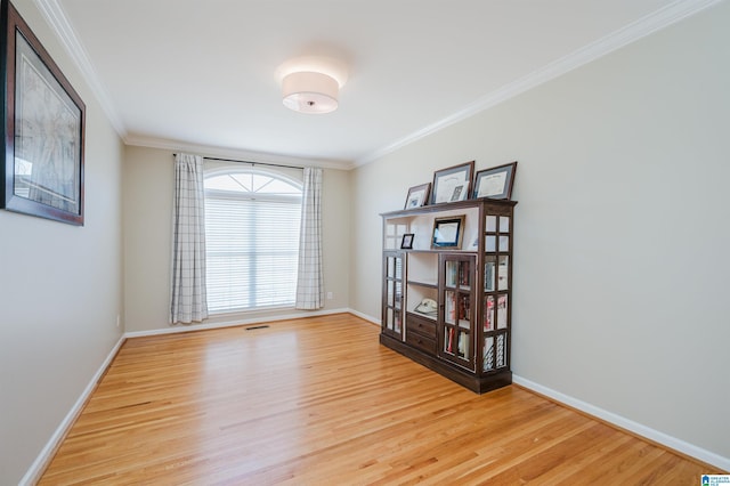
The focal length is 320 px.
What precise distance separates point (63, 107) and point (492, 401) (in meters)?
3.59

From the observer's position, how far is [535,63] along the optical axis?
2.47m

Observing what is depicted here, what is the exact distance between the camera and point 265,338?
4.21m

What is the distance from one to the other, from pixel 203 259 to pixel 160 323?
101cm

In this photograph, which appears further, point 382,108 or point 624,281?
point 382,108

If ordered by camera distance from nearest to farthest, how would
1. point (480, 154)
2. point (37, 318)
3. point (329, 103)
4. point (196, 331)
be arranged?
1. point (37, 318)
2. point (329, 103)
3. point (480, 154)
4. point (196, 331)

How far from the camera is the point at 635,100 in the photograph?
2.12 m

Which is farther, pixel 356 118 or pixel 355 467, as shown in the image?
pixel 356 118

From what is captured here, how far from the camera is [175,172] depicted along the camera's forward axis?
4.41m

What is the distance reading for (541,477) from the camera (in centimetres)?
172

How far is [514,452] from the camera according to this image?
1.93 m

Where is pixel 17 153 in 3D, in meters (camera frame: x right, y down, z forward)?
(-1.61, -0.41, 1.50)

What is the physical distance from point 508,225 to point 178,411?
302 centimetres

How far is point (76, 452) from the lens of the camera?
6.25 ft

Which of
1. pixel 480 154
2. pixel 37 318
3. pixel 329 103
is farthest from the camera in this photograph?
pixel 480 154

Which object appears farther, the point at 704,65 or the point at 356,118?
the point at 356,118

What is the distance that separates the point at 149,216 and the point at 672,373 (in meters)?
5.39

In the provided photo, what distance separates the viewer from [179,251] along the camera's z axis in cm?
434

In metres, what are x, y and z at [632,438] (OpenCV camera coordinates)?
(1.70, 1.24, 2.07)

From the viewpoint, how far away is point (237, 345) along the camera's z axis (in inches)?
154

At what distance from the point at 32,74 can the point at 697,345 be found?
387cm

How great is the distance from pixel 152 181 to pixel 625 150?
16.6 ft

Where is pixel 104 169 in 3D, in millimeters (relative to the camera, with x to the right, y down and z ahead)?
(-2481, -700, 3092)
